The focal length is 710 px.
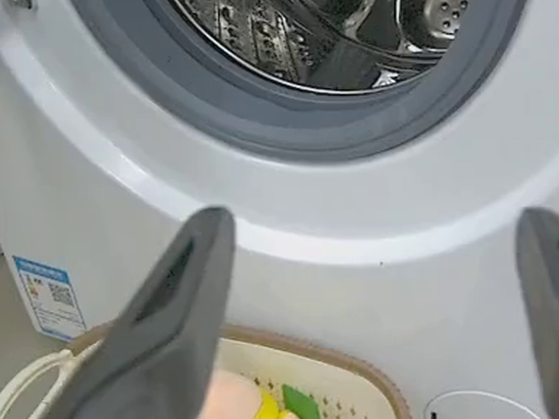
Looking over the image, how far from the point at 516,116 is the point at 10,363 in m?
0.633

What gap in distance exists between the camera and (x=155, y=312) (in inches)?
3.62

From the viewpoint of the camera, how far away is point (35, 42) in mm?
574

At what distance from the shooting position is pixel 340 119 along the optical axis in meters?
0.502

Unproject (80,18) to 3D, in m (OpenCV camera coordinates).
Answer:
(-0.146, -0.142, 0.542)

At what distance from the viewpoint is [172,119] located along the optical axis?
55.8cm

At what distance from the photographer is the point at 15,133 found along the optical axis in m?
0.624

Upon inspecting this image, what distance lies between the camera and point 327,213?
0.537m

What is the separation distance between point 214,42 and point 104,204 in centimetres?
16.7

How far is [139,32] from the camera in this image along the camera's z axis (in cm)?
54.4

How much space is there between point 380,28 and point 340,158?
1.291ft

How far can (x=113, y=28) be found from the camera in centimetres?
53.1

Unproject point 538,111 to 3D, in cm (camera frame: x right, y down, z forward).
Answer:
(15.8, -5.9, 41.6)

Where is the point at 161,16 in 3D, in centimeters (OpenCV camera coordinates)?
(-9.3, -15.4, 57.5)

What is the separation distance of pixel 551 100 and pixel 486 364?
221 mm

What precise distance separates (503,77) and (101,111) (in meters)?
0.326

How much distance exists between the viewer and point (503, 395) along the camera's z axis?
541 mm

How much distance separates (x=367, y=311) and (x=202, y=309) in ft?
1.544
